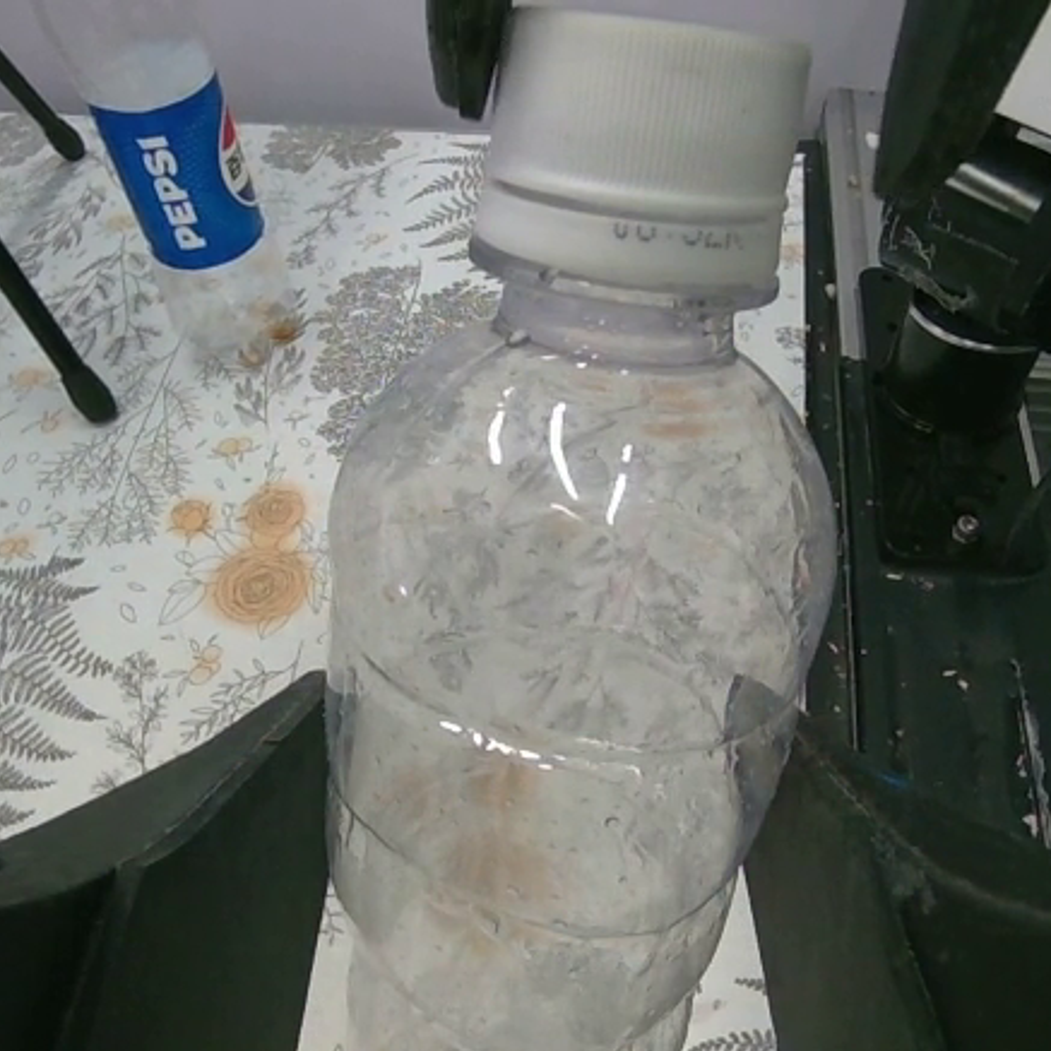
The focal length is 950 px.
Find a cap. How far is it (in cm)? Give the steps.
Pixel: (645, 133)
Endpoints: (493, 128), (787, 177)
Size in pixels = sqrt((787 - 493)^2 + (177 - 128)^2) = 298 px
Physical size: about 2.8 cm
Distance from the camera = focal length * physical size / size in pixels = 950 * 2.8 / 298 = 8.9 cm
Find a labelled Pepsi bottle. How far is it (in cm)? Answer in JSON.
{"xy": [138, 58], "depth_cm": 36.7}
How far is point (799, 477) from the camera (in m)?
0.11
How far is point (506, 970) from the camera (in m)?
0.11
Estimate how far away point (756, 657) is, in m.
0.10
